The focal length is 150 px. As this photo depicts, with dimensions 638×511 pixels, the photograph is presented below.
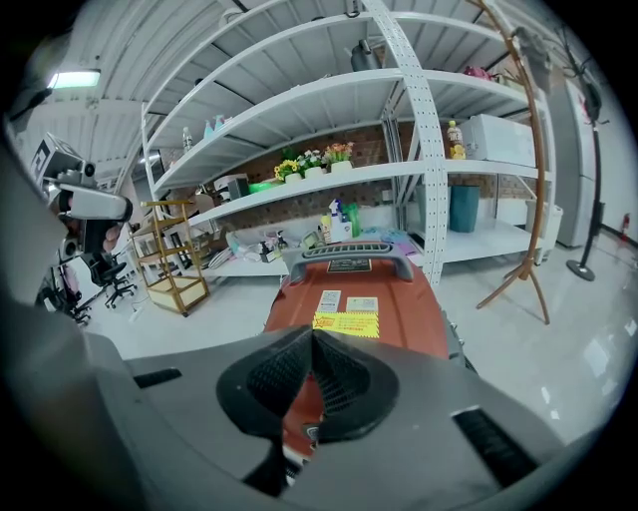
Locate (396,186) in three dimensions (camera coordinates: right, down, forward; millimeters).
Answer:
(617, -544, 1024)

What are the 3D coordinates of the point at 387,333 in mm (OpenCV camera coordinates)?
(60, 65, 112)

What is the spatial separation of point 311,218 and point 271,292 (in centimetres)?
73.8

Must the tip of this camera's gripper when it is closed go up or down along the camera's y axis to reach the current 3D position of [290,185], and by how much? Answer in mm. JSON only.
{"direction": "up", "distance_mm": 384}

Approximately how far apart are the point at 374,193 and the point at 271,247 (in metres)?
0.920

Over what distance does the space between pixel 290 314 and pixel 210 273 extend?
124.1 centimetres

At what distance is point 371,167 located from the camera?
542mm

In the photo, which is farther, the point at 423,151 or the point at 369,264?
the point at 423,151

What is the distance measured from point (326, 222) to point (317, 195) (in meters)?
0.495

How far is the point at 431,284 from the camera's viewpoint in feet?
2.254

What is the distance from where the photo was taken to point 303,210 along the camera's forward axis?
135.5cm

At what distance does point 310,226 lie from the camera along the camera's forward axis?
1.364m

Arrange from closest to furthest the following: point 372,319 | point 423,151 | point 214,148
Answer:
point 372,319 → point 423,151 → point 214,148

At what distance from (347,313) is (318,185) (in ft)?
1.999

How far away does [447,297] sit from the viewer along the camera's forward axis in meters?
0.595

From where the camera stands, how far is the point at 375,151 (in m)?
1.007

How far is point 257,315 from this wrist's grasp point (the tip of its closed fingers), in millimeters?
804

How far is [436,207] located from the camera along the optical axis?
1.759 feet

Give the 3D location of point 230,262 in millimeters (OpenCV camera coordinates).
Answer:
(-687, 51, 1122)

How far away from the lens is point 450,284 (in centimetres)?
66.1

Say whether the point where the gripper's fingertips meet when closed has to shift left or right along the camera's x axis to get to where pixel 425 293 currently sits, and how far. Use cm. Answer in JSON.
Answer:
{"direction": "right", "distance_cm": 12.4}

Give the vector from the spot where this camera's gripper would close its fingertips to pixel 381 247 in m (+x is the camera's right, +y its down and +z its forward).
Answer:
(0.078, -0.064, 0.051)

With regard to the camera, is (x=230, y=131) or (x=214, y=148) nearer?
(x=230, y=131)

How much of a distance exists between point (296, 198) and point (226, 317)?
1.108 m

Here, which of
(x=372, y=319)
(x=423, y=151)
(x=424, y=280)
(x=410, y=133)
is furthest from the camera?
(x=410, y=133)

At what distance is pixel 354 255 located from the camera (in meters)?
0.160

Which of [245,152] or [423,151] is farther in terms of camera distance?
[245,152]
